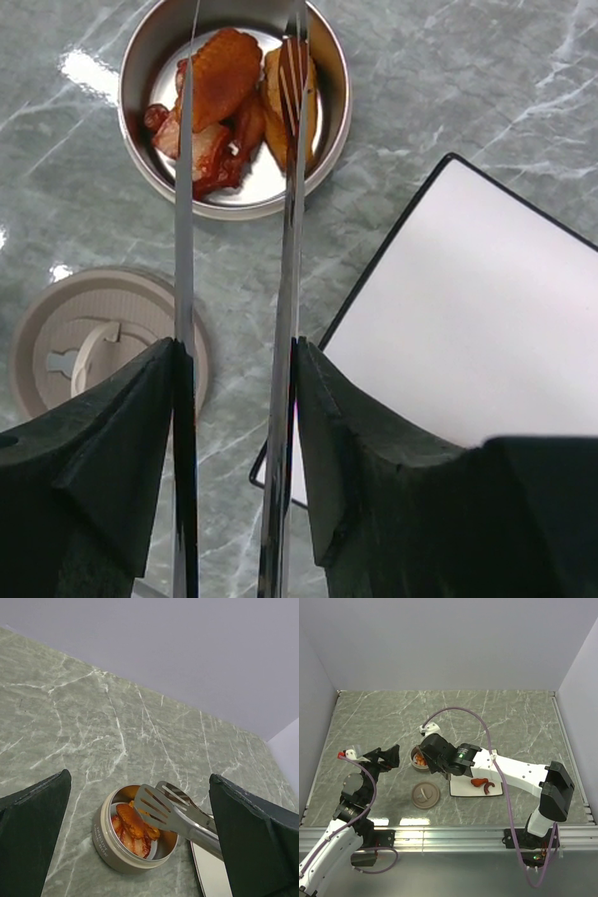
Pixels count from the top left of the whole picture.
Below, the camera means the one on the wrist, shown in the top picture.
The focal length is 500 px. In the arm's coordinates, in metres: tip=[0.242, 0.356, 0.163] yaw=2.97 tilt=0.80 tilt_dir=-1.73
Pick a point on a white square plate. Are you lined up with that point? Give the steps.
White square plate: pixel (485, 318)
Where the gripper would land if lowered vertically: (248, 301)
Gap right in the image ≈ 0.137 m
Gap up in the image ≈ -0.009 m
Image right, in the arm's axes = (cos(yaw), sin(yaw)) = (cos(2.97), sin(2.97)) = (-0.985, 0.171)
Image up, in the arm's axes = (-sin(yaw), cos(yaw)) = (-0.171, -0.985)
Move = gap right × image right + gap up × image up = 0.137 × (-0.985, 0.171) + (-0.009) × (-0.171, -0.985) = (-0.133, 0.032) m
New position = tip + move = (0.242, 0.356) + (-0.133, 0.032) = (0.109, 0.388) m
Distance to move = √((-0.133)² + 0.032²) = 0.137 m
Lined up (within 0.02 m)? 0.137 ≥ 0.02, so no
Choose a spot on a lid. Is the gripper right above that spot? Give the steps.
Lid: pixel (78, 356)
Where the gripper would land if lowered vertically: (248, 301)
Gap right in the image ≈ -0.087 m
Gap up in the image ≈ -0.024 m
Image right, in the arm's axes = (cos(yaw), sin(yaw)) = (cos(2.97), sin(2.97)) = (-0.985, 0.171)
Image up, in the arm's axes = (-sin(yaw), cos(yaw)) = (-0.171, -0.985)
Move = gap right × image right + gap up × image up = -0.087 × (-0.985, 0.171) + (-0.024) × (-0.171, -0.985) = (0.090, 0.009) m
New position = tip + move = (0.242, 0.356) + (0.090, 0.009) = (0.332, 0.365) m
Distance to move = √(0.090² + 0.009²) = 0.090 m
Lined up (within 0.02 m)? 0.090 ≥ 0.02, so no
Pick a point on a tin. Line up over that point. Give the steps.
Tin: pixel (136, 63)
Where the gripper would land if lowered vertically: (248, 301)
Gap right in the image ≈ -0.054 m
Gap up in the image ≈ 0.123 m
Image right, in the arm's axes = (cos(yaw), sin(yaw)) = (cos(2.97), sin(2.97)) = (-0.985, 0.171)
Image up, in the arm's axes = (-sin(yaw), cos(yaw)) = (-0.171, -0.985)
Move = gap right × image right + gap up × image up = -0.054 × (-0.985, 0.171) + 0.123 × (-0.171, -0.985) = (0.032, -0.130) m
New position = tip + move = (0.242, 0.356) + (0.032, -0.130) = (0.274, 0.226) m
Distance to move = √(0.032² + (-0.130)²) = 0.134 m
Lined up to begin with (within 0.02 m)? 0.134 ≥ 0.02, so no
